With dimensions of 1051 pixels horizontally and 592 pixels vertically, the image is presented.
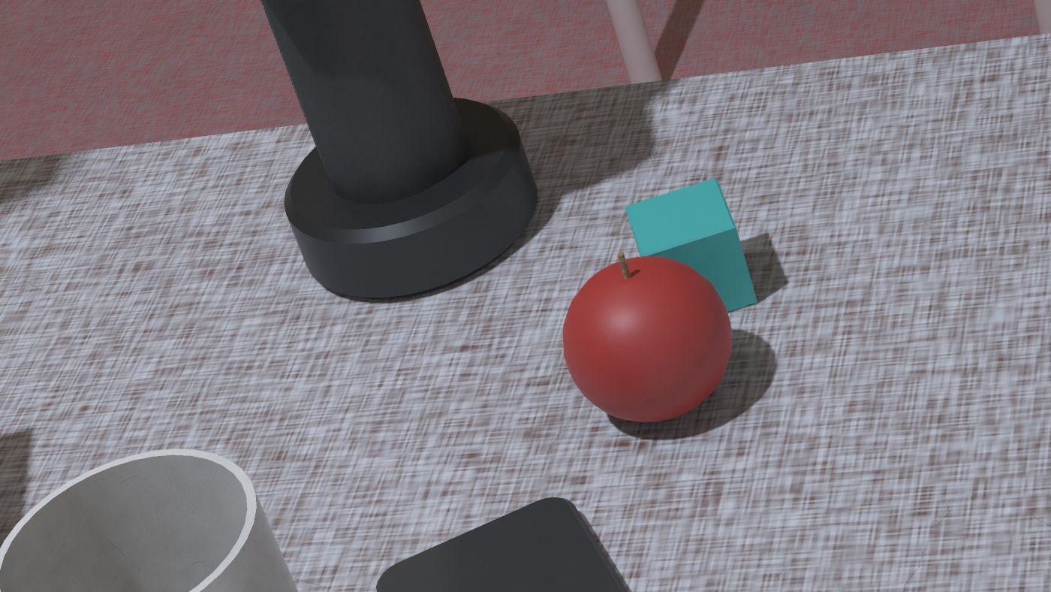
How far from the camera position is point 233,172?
1.262 meters

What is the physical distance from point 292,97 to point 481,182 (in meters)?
1.661

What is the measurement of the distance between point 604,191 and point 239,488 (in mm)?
306

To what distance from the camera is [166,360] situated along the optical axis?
45.45 inches

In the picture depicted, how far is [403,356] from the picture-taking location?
3.644ft

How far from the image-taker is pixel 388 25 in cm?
109.9

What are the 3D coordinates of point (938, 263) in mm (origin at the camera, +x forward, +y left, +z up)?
(1063, -154, 12)

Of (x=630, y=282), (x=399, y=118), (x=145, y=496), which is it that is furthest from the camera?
(x=399, y=118)

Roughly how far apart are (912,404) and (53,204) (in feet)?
1.491

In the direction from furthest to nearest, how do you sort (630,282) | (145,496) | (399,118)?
(399,118)
(630,282)
(145,496)

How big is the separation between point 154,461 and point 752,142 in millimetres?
343

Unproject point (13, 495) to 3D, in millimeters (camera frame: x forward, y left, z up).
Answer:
(1108, 199, -77)

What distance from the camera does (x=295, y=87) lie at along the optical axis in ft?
3.697

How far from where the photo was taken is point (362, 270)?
1.135 meters

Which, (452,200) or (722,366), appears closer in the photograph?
(722,366)

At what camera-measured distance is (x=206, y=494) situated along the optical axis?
3.036 ft

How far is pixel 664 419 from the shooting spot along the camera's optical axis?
3.350ft

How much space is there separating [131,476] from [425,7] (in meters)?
1.949

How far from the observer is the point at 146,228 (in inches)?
48.96

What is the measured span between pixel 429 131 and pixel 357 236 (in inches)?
1.97

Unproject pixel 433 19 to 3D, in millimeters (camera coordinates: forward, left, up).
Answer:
(2820, 91, 272)

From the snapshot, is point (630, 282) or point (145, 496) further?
point (630, 282)

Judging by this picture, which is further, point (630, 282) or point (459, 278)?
point (459, 278)
